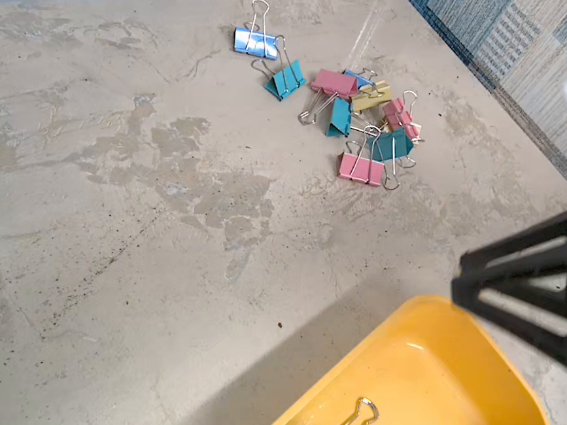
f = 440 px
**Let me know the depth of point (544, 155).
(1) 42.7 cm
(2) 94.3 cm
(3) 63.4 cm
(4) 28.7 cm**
3

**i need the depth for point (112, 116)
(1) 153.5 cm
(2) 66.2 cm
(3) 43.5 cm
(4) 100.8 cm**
3

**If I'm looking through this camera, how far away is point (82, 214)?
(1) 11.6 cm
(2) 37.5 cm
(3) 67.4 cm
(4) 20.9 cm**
2

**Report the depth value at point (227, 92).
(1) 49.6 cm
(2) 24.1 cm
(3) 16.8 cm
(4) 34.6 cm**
1

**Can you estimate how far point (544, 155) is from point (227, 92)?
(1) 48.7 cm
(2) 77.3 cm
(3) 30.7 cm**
1

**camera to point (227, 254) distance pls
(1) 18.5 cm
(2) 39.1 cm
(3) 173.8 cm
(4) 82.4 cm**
2

